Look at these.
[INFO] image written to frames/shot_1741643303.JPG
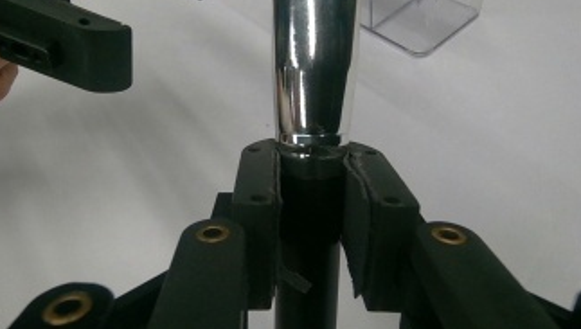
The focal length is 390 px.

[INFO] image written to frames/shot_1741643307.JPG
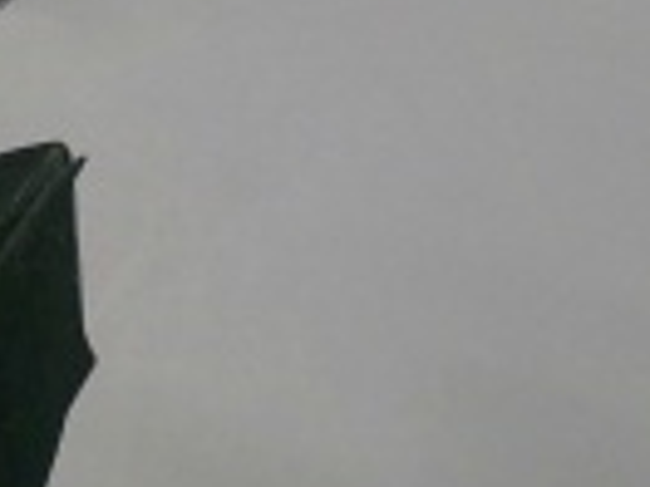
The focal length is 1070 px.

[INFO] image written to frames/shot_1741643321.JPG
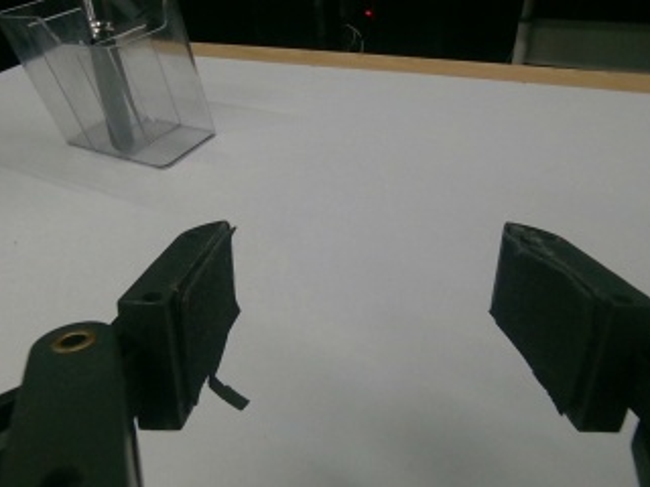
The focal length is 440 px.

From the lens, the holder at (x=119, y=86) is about 11.0 inches away.
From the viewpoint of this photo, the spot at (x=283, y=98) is 15.3 inches away.
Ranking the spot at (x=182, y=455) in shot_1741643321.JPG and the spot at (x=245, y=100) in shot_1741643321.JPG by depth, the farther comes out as the spot at (x=245, y=100) in shot_1741643321.JPG.
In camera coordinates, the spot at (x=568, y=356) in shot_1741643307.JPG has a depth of 7.9 inches.
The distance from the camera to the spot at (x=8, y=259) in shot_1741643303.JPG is 8.4 inches.
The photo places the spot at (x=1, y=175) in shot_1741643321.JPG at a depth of 13.4 inches.
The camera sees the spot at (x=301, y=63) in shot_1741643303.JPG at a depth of 3.1 inches.
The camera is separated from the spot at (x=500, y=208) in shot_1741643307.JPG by 9.1 inches.
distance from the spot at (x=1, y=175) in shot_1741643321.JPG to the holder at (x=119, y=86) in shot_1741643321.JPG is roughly 5.6 inches
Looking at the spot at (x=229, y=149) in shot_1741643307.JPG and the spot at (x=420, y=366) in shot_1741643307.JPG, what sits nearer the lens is the spot at (x=420, y=366) in shot_1741643307.JPG.
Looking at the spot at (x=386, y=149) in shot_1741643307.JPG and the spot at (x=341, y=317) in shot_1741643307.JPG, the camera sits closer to the spot at (x=341, y=317) in shot_1741643307.JPG.
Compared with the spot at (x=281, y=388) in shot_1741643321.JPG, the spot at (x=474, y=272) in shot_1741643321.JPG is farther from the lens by 1.3 inches.
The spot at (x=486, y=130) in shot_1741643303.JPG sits 8.2 inches from the camera.
